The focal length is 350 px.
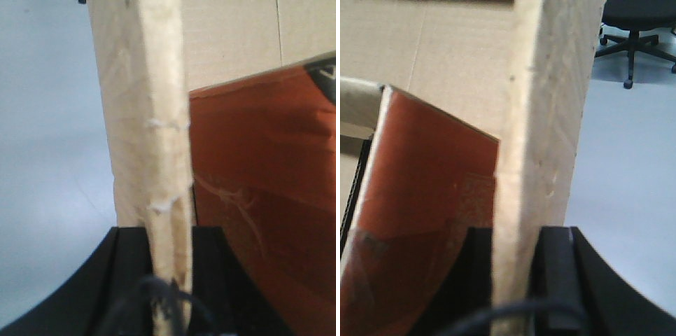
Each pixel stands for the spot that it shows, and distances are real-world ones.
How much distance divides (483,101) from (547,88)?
182 millimetres

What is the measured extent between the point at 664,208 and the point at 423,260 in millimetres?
1031

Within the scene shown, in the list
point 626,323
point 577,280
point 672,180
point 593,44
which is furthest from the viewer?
point 672,180

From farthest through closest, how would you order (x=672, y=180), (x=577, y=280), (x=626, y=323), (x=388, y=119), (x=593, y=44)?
(x=672, y=180) → (x=593, y=44) → (x=388, y=119) → (x=577, y=280) → (x=626, y=323)

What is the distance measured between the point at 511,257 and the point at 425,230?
0.363 ft

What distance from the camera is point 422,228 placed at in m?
0.185

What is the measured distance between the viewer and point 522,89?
98 mm

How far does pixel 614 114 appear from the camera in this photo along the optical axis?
1300 millimetres

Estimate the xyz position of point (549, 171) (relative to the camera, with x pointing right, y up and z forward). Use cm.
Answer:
(1.6, -0.2, 13.6)

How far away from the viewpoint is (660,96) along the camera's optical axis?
4.590 ft

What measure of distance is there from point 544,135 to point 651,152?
108.6 centimetres

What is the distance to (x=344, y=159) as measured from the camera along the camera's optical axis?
32.4 cm

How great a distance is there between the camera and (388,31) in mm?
328

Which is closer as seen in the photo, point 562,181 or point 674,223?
point 562,181

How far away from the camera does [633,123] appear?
1.219m

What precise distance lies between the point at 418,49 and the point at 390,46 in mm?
30

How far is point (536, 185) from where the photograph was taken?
114mm

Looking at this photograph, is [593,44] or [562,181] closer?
[562,181]

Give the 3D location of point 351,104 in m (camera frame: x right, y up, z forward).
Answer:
(-0.091, 0.037, 0.207)

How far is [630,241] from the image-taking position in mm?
1089

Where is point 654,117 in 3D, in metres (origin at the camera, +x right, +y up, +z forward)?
(0.542, 0.186, 1.271)

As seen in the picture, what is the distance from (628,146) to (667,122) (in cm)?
20.6

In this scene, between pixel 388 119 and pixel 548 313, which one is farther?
pixel 388 119
